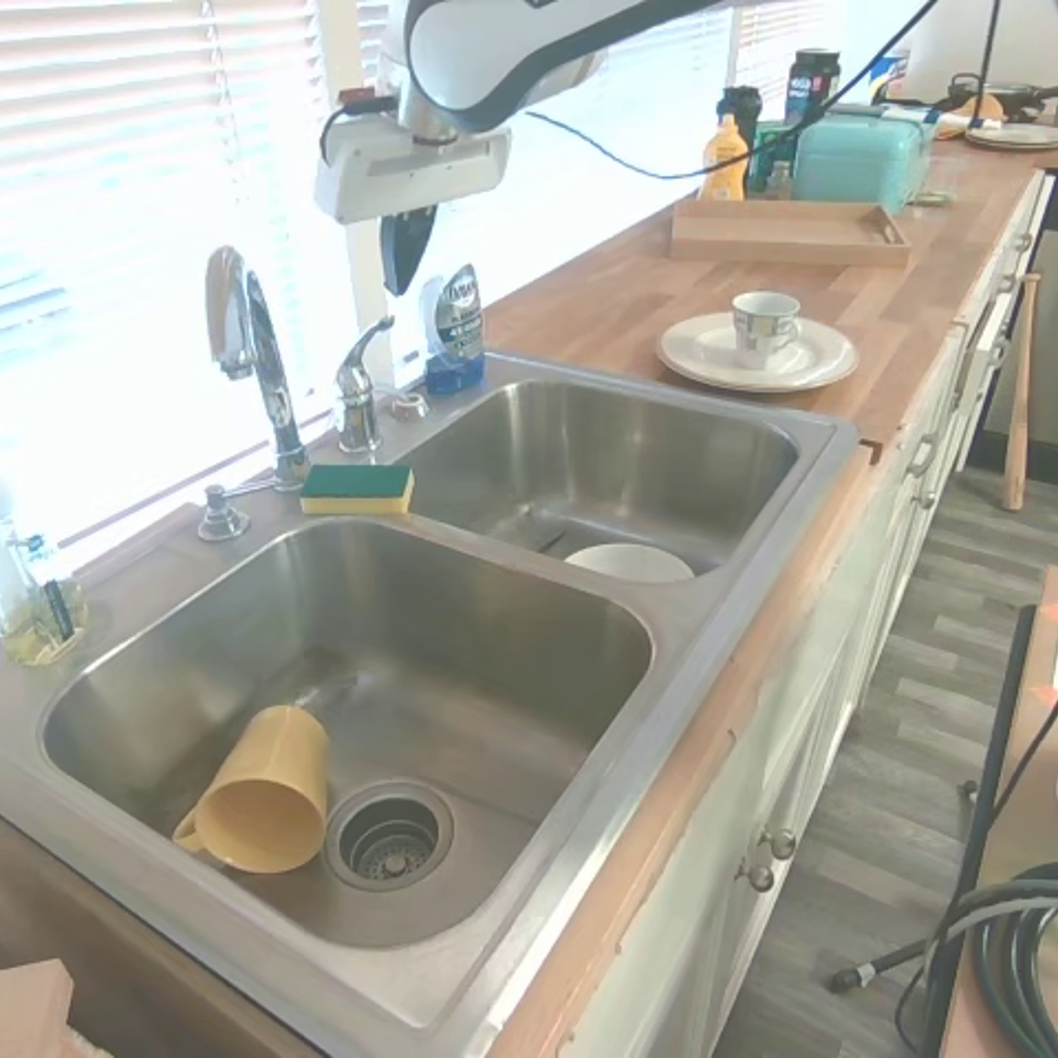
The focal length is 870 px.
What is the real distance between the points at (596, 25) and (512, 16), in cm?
5.5
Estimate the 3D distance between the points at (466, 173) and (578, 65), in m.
0.18
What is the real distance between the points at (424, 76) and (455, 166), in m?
0.20
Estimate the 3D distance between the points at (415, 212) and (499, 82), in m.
0.24
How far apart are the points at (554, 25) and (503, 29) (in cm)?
3.3
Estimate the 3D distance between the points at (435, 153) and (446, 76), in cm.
19.3
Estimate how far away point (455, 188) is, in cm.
80.3
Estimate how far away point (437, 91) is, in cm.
58.4
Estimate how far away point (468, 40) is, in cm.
55.7
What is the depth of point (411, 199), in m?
0.77
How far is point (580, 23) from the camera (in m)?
0.53
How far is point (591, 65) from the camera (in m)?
0.66
